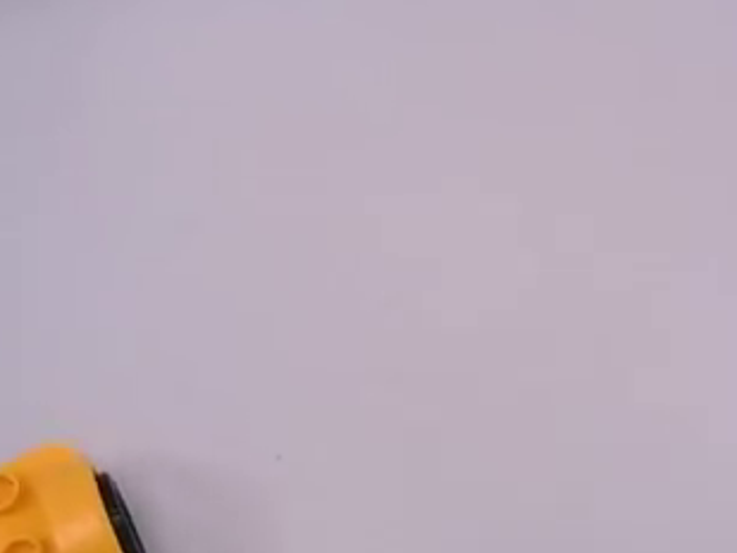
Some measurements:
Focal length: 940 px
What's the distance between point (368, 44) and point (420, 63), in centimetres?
roughly 1.9 centimetres
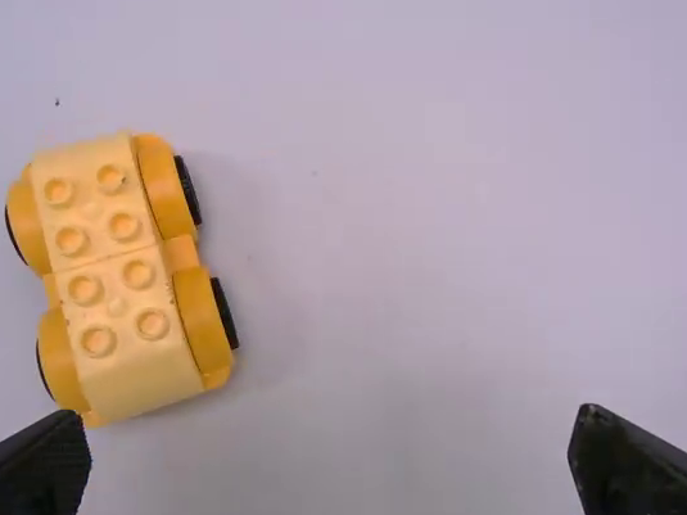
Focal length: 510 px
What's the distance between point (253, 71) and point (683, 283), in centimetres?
roughly 21.0 centimetres
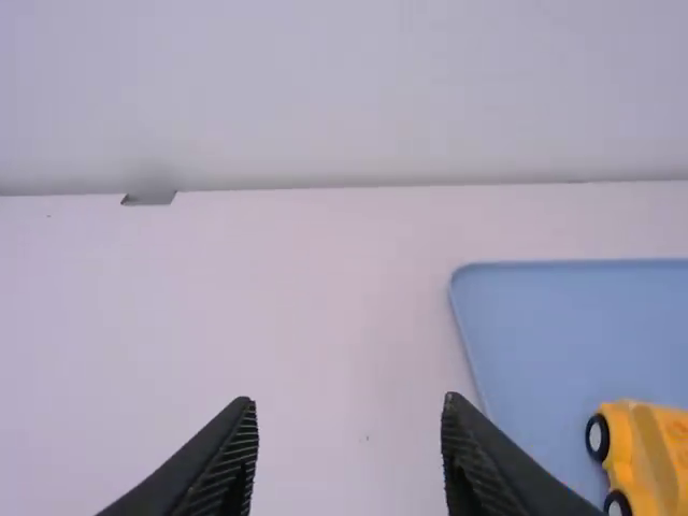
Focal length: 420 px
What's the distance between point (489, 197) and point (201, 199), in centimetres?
roughly 37.1 centimetres
